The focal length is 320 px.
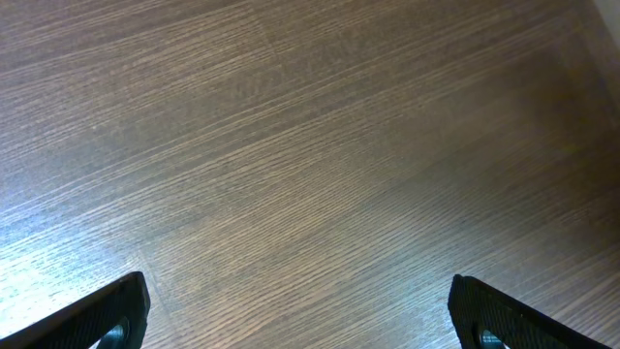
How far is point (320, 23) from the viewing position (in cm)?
28.2

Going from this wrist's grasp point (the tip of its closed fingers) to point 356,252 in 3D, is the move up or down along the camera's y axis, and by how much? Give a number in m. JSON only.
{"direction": "down", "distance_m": 0.033}

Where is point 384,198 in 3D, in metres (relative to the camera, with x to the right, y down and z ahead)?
(0.068, 0.022, 0.276)

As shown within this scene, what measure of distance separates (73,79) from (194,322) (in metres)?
0.22

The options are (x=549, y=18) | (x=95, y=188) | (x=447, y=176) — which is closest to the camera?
(x=95, y=188)

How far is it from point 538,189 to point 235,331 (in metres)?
0.30

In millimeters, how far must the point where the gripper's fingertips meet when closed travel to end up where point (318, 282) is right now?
178

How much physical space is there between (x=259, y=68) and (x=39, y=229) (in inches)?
8.43

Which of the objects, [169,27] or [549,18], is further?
[549,18]

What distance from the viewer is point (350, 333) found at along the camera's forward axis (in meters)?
0.26

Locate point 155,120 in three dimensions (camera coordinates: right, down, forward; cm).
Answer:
(-12.4, -4.3, 25.6)

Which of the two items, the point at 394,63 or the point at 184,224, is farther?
the point at 394,63

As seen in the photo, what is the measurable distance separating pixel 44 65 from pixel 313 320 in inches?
11.78

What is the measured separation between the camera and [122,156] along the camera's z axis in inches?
9.88

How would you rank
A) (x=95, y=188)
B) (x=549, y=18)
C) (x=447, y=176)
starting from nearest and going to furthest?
(x=95, y=188) → (x=447, y=176) → (x=549, y=18)

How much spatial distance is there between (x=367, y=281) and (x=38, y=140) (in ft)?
0.95

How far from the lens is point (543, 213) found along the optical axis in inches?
11.63

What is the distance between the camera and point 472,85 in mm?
297

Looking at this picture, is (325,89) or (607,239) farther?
(607,239)

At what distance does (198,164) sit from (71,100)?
11.2cm

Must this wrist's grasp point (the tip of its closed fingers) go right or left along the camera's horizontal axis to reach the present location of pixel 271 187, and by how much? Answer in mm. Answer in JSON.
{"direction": "left", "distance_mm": 30}

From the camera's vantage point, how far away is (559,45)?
0.31 metres

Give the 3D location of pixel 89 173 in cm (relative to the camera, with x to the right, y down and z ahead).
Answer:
(-17.2, 0.0, 24.7)

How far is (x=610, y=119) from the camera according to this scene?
0.31 m

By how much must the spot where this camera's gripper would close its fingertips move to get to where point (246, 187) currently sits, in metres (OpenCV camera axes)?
(-0.050, -0.023, 0.167)

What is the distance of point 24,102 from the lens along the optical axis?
0.801ft

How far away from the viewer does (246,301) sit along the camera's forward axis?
254 millimetres
